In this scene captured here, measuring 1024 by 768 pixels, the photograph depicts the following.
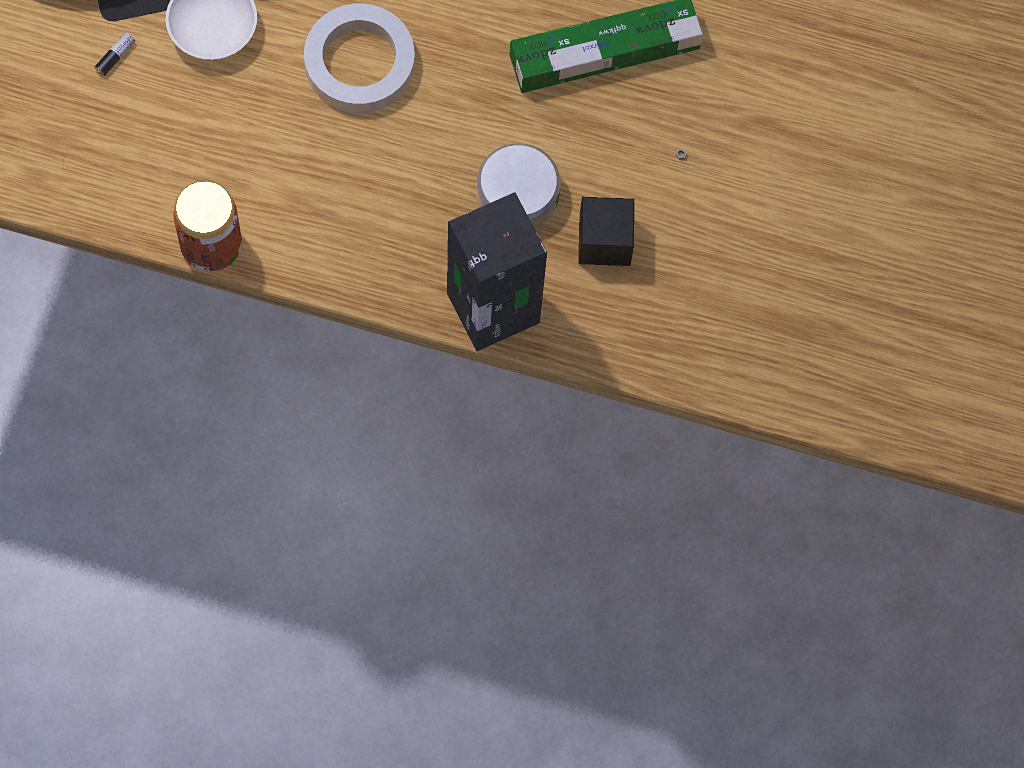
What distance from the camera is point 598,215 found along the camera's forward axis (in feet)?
9.364

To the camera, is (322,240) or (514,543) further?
(514,543)

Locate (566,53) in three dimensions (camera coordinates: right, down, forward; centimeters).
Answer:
(5.6, -34.1, 293.0)

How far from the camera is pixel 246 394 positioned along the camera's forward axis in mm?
3482

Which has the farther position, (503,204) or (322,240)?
(322,240)

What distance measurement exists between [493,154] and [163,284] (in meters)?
0.764

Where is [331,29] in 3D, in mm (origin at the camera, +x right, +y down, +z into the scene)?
(-187, -367, 2945)

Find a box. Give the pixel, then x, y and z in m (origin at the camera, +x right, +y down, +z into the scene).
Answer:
(605, 44), at (0.096, -0.350, 2.935)

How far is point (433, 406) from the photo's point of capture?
348.3cm

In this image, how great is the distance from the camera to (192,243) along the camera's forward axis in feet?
9.216

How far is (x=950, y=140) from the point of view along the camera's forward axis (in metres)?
2.950

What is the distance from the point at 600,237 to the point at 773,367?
21.8 centimetres

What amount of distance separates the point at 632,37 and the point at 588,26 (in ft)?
0.154

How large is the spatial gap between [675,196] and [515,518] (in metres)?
0.649

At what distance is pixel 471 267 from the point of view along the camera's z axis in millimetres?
2684

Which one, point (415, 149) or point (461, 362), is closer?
point (415, 149)

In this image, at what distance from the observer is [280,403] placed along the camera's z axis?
3.479 meters

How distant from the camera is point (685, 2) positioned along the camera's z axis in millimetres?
2953
